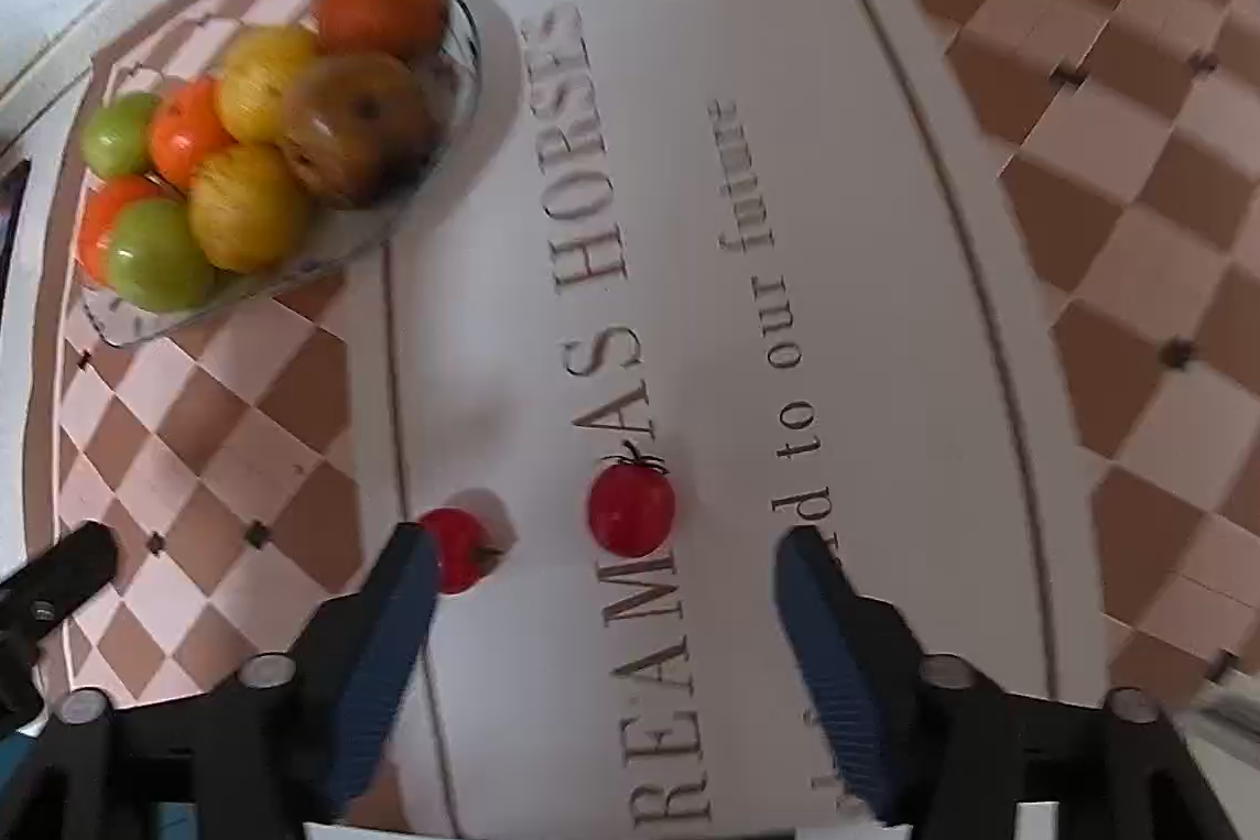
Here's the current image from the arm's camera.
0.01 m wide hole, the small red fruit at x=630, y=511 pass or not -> No
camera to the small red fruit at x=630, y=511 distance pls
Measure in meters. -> 0.207
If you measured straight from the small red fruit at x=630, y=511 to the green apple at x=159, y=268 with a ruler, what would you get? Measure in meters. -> 0.230
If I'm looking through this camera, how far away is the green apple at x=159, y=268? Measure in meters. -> 0.254
